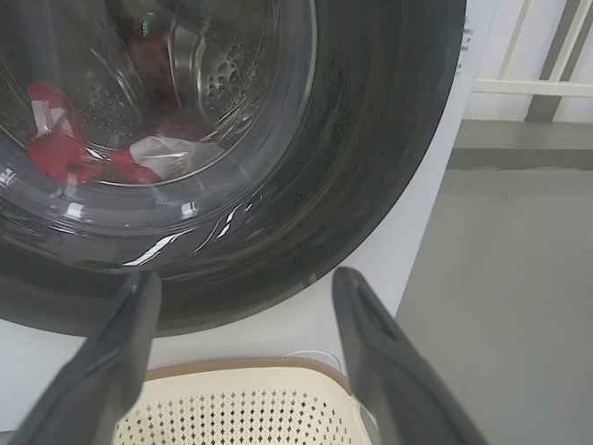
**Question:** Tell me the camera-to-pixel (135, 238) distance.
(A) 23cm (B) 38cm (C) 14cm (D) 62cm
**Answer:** (B)

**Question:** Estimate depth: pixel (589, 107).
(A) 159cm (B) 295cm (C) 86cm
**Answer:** (A)

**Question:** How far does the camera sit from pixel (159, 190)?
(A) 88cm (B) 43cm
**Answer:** (B)

